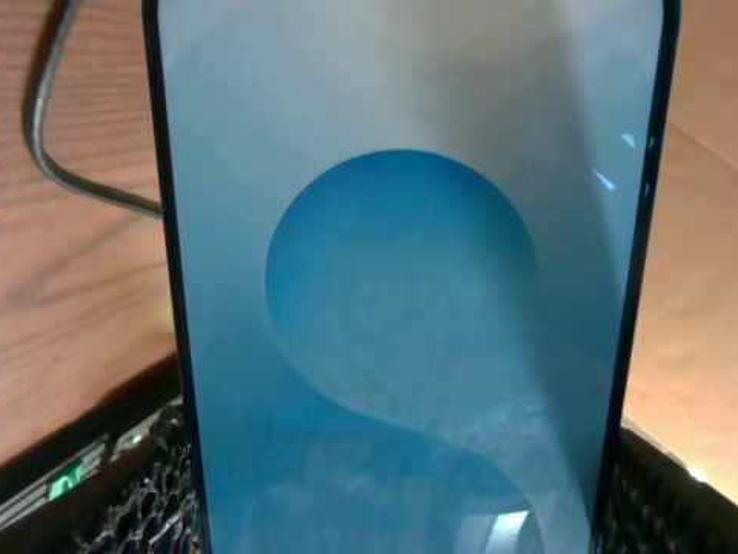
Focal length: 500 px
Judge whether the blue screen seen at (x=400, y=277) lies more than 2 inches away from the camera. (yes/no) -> yes
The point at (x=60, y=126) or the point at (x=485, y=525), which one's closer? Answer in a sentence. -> In the depth comparison of the point at (x=485, y=525) and the point at (x=60, y=126), the closer one is the point at (x=485, y=525).
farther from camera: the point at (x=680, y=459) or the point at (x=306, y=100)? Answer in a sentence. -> Between the point at (x=306, y=100) and the point at (x=680, y=459), the one that lies farther from the camera is the point at (x=680, y=459).
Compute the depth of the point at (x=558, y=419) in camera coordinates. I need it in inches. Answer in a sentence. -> Seen from the camera, the point at (x=558, y=419) lies at a depth of 3.3 inches.
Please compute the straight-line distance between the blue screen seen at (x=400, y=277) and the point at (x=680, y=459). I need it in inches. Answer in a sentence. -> Measured point to point, the blue screen seen at (x=400, y=277) and the point at (x=680, y=459) are 38.1 inches apart.
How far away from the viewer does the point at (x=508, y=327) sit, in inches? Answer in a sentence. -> From the look of it, the point at (x=508, y=327) is 3.2 inches from the camera.
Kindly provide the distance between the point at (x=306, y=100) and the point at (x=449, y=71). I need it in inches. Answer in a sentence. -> The distance of the point at (x=306, y=100) from the point at (x=449, y=71) is about 0.8 inches.
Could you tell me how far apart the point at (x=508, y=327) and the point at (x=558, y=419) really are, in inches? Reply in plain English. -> Straight-line distance, the point at (x=508, y=327) to the point at (x=558, y=419): 0.8 inches.
